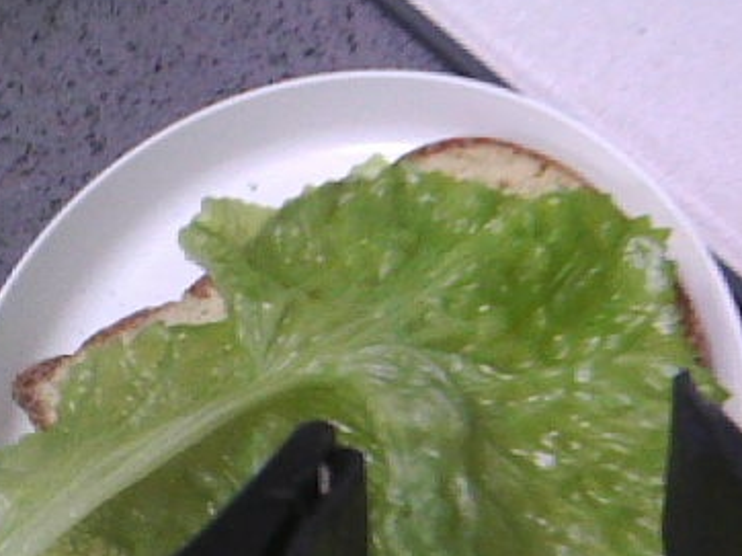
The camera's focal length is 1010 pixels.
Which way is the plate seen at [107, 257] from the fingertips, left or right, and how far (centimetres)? Left by 10.3 centimetres.
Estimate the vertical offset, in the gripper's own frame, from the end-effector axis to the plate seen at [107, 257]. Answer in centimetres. Down by 3.3 centimetres.
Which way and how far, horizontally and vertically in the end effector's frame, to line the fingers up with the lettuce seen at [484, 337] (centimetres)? Left by 0.5 centimetres / down by 3.2 centimetres.
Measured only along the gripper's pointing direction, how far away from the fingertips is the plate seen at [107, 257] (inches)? 5.7 inches.
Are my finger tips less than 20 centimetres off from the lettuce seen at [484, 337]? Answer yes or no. Yes.
